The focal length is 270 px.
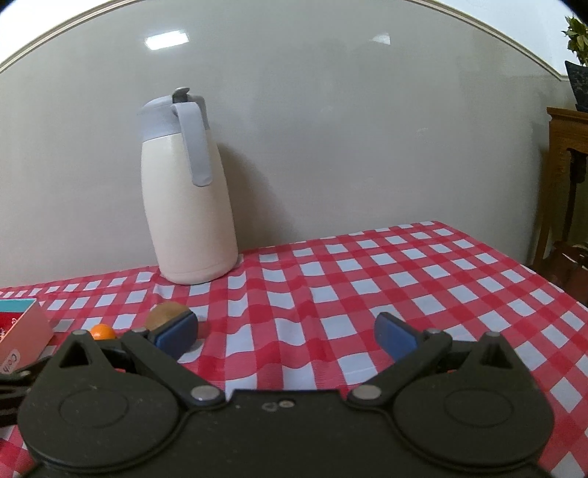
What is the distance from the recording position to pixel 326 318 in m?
0.275

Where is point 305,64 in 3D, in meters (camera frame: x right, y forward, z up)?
(0.033, 0.399, 0.323)

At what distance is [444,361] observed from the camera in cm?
7.5

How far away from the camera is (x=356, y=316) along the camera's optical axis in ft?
0.894

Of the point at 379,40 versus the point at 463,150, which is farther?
the point at 463,150

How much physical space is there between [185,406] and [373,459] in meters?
0.042

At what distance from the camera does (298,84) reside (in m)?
0.411

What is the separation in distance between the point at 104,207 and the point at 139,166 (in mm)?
105

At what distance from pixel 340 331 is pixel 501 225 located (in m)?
0.689

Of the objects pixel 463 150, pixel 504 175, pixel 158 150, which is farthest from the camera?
pixel 504 175

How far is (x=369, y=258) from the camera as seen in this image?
0.391m

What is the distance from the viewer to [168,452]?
3.7 cm

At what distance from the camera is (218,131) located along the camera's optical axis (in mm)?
418

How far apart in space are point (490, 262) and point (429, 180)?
254 mm

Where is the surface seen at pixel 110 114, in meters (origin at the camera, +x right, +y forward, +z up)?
(-0.313, 0.366, 0.239)

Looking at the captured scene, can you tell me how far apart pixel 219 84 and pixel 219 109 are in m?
0.046

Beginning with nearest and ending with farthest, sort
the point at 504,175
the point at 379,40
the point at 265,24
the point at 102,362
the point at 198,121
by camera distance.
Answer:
the point at 102,362
the point at 198,121
the point at 265,24
the point at 379,40
the point at 504,175

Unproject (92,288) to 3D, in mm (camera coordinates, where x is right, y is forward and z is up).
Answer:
(-326, 370, -66)

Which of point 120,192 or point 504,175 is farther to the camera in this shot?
point 504,175

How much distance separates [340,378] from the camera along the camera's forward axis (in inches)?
7.77

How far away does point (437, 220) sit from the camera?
21.85 inches

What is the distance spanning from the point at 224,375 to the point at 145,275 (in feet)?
0.865

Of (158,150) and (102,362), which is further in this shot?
(158,150)
